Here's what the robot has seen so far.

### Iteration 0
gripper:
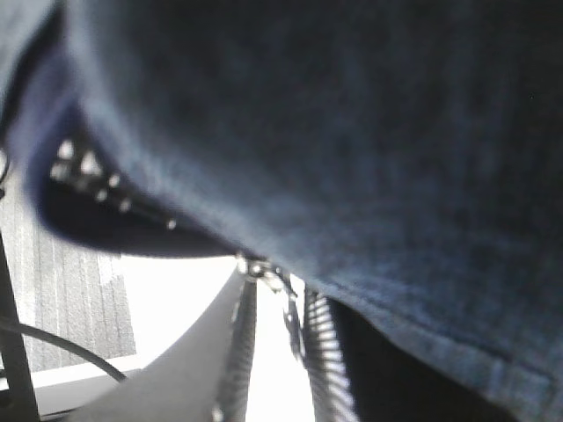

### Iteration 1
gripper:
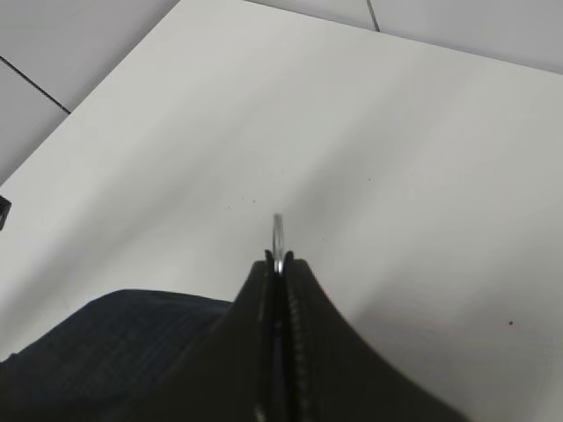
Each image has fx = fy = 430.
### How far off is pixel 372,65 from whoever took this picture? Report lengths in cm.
43.7 centimetres

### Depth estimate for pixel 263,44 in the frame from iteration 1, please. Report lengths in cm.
54.7 centimetres

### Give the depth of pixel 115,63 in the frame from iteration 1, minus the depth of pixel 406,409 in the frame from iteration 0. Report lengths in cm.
65.1 centimetres

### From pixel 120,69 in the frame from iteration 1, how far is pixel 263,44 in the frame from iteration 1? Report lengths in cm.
28.3 centimetres

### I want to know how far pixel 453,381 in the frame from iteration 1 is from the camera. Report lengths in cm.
26.2 centimetres

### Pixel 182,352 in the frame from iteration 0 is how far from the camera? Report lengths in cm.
7.5 centimetres

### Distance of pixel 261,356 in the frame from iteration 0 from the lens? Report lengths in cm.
17.3 centimetres

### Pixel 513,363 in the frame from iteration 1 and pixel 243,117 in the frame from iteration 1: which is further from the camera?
pixel 243,117 in the frame from iteration 1

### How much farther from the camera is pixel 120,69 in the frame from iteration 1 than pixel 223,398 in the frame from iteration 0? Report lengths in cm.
64.0 centimetres

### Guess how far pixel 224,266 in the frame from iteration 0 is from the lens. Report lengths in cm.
19.9 centimetres

